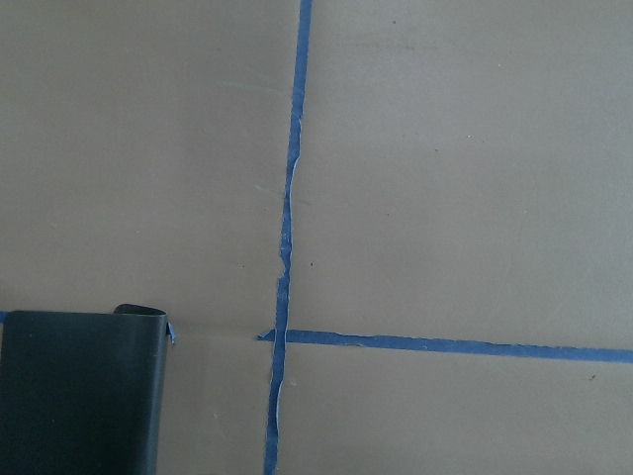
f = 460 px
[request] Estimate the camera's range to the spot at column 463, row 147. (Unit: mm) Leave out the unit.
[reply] 374
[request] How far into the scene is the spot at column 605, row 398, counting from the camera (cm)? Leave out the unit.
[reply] 35.1
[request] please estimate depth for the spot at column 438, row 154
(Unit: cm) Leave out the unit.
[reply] 37.4
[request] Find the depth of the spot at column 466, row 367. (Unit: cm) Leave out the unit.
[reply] 35.7
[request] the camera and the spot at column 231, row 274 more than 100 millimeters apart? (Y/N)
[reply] Y.
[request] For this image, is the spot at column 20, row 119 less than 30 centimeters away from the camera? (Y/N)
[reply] N.
